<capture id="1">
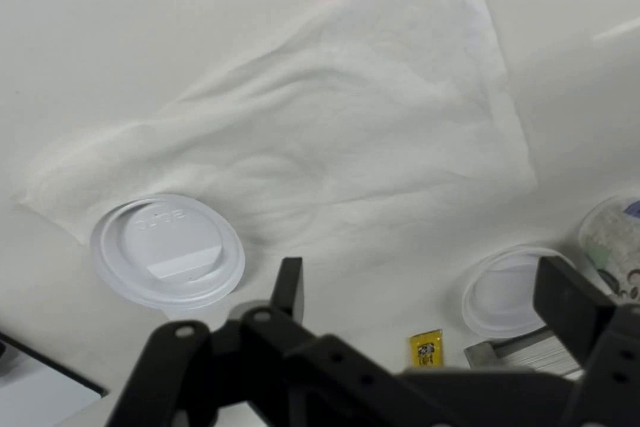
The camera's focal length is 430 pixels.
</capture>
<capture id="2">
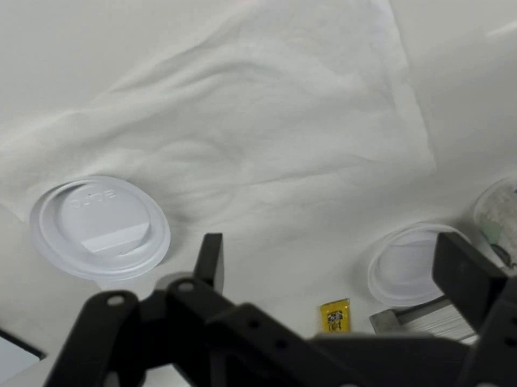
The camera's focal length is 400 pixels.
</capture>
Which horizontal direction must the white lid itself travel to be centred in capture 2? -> right
